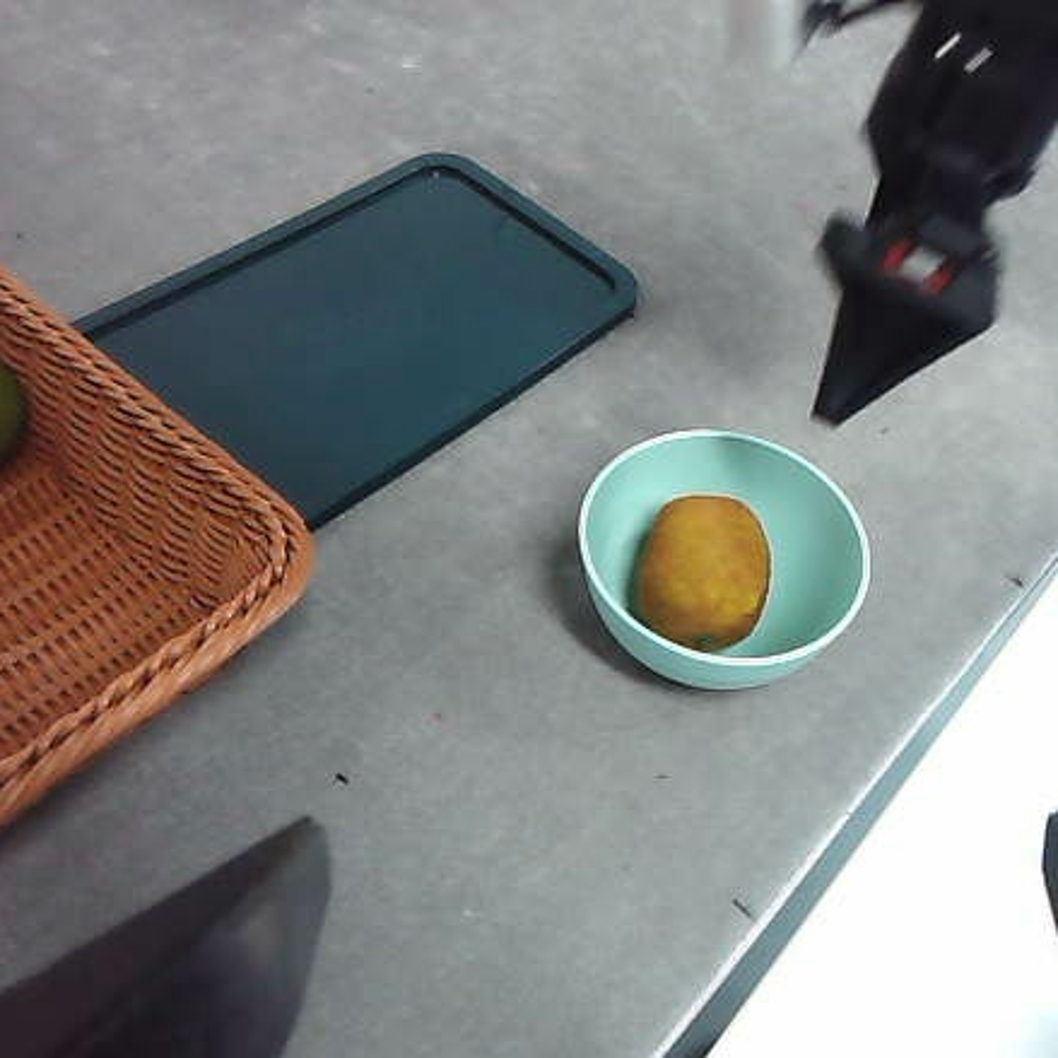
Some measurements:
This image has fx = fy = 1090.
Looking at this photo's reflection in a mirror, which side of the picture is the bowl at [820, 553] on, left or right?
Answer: Left.
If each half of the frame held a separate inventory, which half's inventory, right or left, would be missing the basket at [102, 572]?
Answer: Right.
